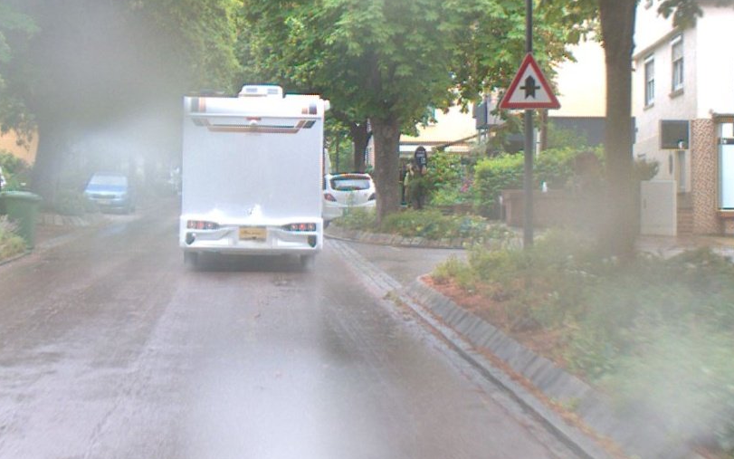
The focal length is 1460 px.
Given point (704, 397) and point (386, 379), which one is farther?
point (386, 379)

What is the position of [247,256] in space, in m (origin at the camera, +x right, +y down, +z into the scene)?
(-1.84, 0.40, 22.36)

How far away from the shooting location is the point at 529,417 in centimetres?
942

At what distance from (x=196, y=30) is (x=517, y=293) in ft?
94.0

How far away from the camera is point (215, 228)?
22.3 metres

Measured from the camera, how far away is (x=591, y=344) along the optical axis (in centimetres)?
1049

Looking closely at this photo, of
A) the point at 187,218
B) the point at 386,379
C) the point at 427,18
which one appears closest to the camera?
the point at 386,379

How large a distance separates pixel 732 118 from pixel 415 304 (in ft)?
63.5

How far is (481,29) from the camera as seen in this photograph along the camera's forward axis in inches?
1284

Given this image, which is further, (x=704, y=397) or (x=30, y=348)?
(x=30, y=348)

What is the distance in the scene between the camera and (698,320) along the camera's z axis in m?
9.42

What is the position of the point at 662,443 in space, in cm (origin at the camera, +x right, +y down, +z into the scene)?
(157, 108, 792)

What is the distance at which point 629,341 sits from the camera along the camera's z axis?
10207 millimetres

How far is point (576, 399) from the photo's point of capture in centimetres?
958

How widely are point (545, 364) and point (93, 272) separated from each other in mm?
12399

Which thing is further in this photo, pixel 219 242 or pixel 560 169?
pixel 560 169

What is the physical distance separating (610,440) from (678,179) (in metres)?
30.0

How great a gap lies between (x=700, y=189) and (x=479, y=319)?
22.3 meters

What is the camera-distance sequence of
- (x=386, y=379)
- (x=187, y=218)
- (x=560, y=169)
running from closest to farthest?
(x=386, y=379) < (x=187, y=218) < (x=560, y=169)

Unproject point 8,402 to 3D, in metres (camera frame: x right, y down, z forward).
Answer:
(-2.38, 1.09, 9.63)

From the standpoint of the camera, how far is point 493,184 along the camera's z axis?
143ft

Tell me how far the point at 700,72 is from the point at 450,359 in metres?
24.5

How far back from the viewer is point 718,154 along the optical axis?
35330mm
